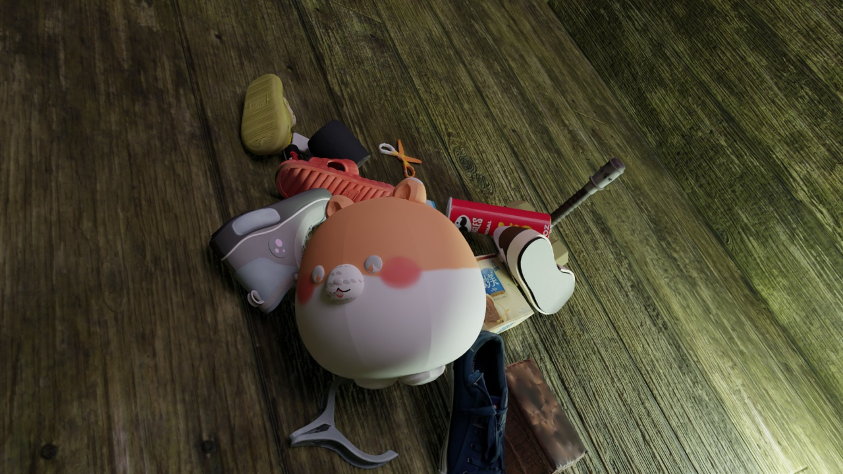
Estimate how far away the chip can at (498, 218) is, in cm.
131.1
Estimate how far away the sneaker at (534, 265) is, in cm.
130.6
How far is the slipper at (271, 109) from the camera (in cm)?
111.4
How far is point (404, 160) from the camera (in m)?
1.372
